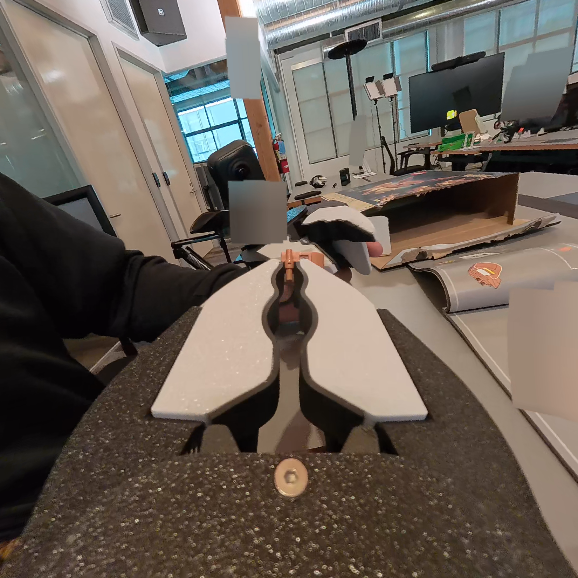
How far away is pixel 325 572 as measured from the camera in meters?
0.041

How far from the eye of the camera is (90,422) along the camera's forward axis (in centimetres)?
6.2

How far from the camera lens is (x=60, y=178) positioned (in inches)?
88.58

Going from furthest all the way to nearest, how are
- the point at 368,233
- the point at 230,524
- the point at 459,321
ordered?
the point at 459,321, the point at 368,233, the point at 230,524

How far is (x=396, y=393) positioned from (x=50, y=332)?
0.320 m

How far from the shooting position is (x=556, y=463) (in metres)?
0.149

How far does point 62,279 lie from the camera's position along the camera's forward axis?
0.310 m

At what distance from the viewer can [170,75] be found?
3.789 m

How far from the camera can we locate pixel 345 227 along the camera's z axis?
191 millimetres

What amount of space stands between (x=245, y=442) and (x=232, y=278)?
0.220 metres

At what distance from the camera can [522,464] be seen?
153mm

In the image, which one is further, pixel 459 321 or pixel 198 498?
pixel 459 321

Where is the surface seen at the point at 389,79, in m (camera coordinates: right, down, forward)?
(1.543, -3.225, 4.231)

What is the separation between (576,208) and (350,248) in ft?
1.545

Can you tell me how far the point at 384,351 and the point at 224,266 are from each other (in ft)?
1.126

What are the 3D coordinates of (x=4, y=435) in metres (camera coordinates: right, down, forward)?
(-0.188, 0.096, 0.191)

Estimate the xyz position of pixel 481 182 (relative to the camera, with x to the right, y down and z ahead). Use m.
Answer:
(0.347, -0.193, 0.500)

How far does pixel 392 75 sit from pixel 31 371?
229.43 inches

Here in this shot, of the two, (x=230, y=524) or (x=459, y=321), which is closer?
(x=230, y=524)

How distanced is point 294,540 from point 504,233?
46.4 cm

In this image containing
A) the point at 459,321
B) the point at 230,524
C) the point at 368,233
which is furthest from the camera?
the point at 459,321

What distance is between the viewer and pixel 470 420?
6.4 cm
